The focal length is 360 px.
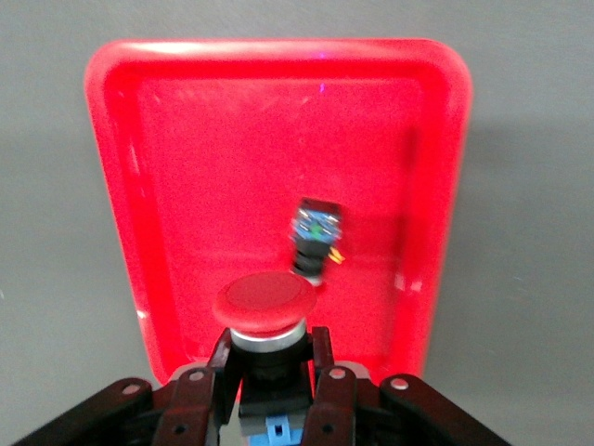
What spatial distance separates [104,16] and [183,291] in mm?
235

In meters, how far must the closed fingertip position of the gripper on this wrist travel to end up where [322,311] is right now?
0.187

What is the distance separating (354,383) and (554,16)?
0.270 metres

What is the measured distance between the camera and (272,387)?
0.132 meters

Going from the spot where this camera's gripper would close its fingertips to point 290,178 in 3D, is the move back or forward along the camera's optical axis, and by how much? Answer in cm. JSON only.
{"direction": "forward", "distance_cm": 13.0}

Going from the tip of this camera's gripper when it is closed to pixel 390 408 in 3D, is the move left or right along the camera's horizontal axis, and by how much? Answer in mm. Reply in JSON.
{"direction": "right", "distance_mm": 37}

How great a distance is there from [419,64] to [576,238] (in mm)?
202

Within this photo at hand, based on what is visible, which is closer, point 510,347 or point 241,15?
point 241,15

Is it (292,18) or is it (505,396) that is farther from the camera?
(505,396)

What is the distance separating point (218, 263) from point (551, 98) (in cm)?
29.6

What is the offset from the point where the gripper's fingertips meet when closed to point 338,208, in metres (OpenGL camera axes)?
(0.042, 0.077, -0.129)

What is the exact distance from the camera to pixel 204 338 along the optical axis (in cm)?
37.4

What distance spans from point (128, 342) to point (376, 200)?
0.982ft

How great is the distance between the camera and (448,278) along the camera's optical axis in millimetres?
323

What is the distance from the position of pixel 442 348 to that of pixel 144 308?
0.291m

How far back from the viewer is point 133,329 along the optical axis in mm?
375

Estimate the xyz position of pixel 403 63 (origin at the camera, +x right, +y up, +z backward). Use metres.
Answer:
(0.069, 0.110, -0.240)

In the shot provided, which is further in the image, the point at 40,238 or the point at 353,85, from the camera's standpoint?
the point at 40,238

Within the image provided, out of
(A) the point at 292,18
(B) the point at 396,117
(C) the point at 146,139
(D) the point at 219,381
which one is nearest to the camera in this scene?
(D) the point at 219,381

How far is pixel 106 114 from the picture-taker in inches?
10.27

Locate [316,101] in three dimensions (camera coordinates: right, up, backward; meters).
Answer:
(0.012, 0.093, -0.268)

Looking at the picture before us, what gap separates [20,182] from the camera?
1.030ft

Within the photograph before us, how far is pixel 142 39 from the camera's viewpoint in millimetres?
259

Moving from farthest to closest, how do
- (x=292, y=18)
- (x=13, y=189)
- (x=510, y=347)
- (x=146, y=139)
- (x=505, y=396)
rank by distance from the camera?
(x=505, y=396), (x=510, y=347), (x=13, y=189), (x=146, y=139), (x=292, y=18)

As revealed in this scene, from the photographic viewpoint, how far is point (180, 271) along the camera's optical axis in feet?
1.116

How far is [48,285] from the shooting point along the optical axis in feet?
1.178

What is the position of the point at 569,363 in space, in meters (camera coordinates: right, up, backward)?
(0.267, -0.135, -0.353)
